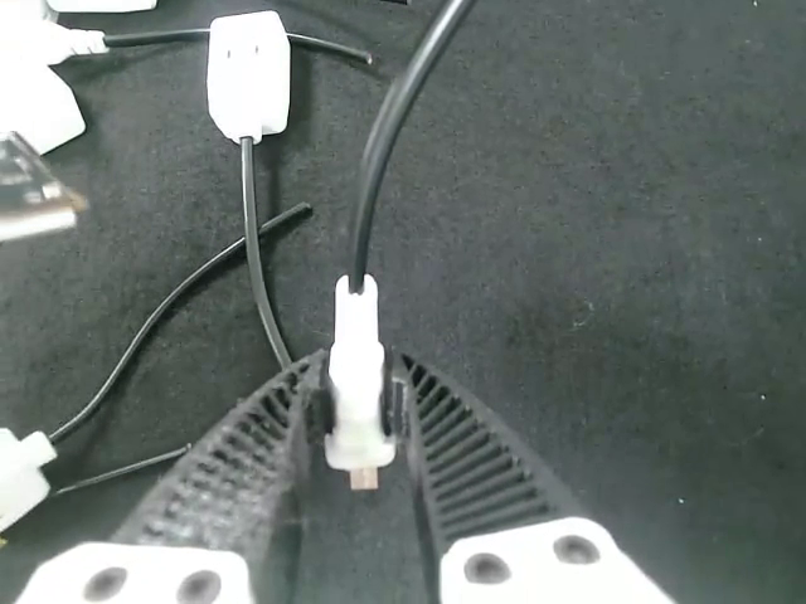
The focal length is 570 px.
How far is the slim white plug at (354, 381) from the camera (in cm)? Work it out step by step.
Real size ≈ 1.2 cm
Endpoints: (329, 381), (385, 381)
Size in pixels = 385 - 329 = 56 px
Distance = focal length · real size / size in pixels = 570 · 1.2 / 56 = 12.2 cm
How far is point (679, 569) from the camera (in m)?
0.169
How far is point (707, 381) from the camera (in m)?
0.183
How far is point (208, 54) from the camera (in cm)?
25.6
